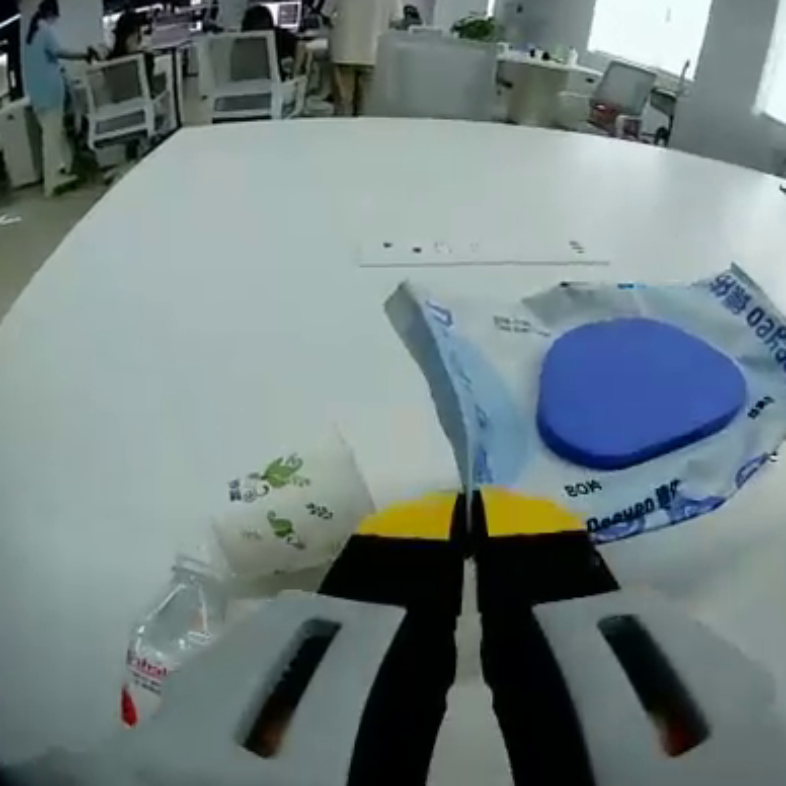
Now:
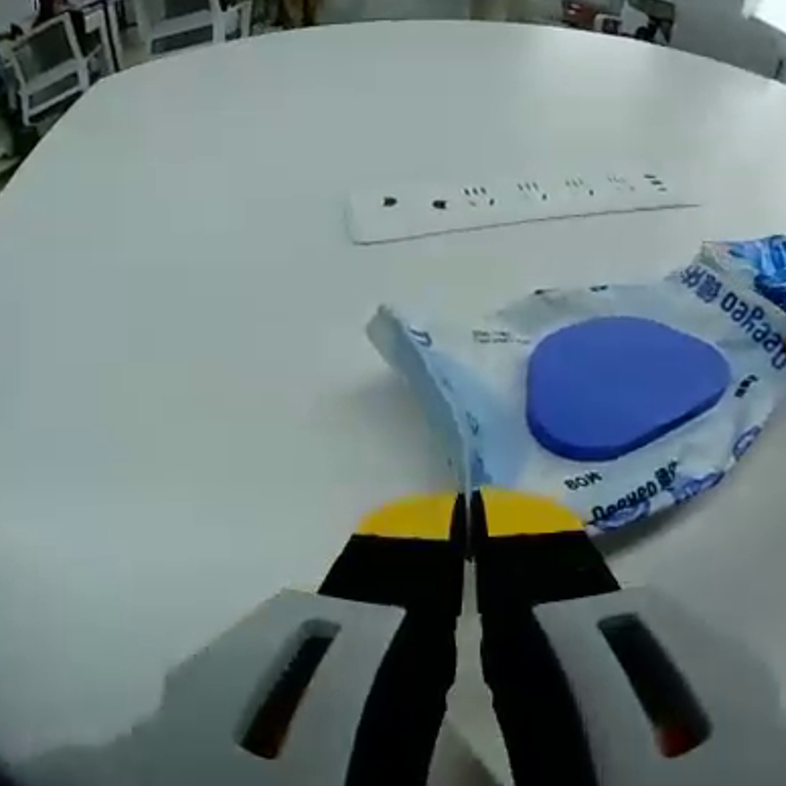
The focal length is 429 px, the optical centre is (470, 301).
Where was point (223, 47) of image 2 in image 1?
[279, 124]
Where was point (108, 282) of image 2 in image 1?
[206, 265]
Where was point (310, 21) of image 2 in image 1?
[359, 103]
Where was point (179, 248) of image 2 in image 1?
[256, 254]
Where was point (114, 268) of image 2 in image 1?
[210, 258]
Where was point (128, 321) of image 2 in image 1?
[220, 285]
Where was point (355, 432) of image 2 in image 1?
[344, 348]
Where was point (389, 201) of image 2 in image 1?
[390, 245]
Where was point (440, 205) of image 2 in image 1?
[420, 250]
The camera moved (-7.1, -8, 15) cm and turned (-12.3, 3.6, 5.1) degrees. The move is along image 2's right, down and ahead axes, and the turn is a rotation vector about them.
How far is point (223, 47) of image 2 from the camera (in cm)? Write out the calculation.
In image 1: (279, 124)
Lens distortion: too large to triangulate
Depth by eye ≈ 53.4 cm
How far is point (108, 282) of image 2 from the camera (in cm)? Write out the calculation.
In image 1: (206, 265)
Lens distortion: too large to triangulate
Depth by eye ≈ 20.6 cm
